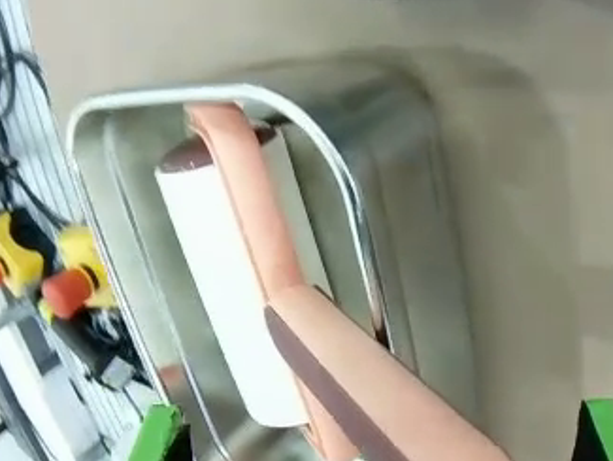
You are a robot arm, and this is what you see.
Need depth of the spot at pixel [63, 180] from the camera. (Unit: inches) Just the number. -> 26.7
Which is the far one, the spot at pixel [389, 259] or the spot at pixel [381, 16]? -> spot at pixel [381, 16]
Tell me whether the spot at pixel [430, 112] is closer to the camera than the spot at pixel [208, 388]. -> yes
How far away from the viewer does the spot at pixel [227, 348] sit? (Unit: inches) Just the number. -> 9.3
How far off is the spot at pixel [208, 388] from the spot at pixel [136, 297]? (Unit: inches) Just the number. -> 2.1
Tell me the distance from the viewpoint to the spot at pixel [136, 297]. (Unit: inches) Just the number. -> 9.9
Could you work out the distance between the spot at pixel [381, 16] and the spot at pixel [389, 259]? (Unit: inches) Just the number. -> 2.9
